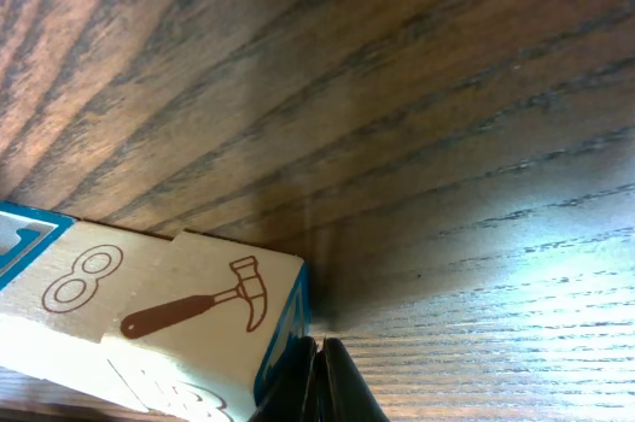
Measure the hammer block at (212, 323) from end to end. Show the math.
Actual span ≈ 4.2 cm
Edges: (155, 409), (262, 249)
Span in pixels = √((262 - 155)² + (409 - 249)²) = 192 px
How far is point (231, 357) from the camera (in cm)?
6.9
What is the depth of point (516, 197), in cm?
6.1
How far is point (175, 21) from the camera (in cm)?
5.8
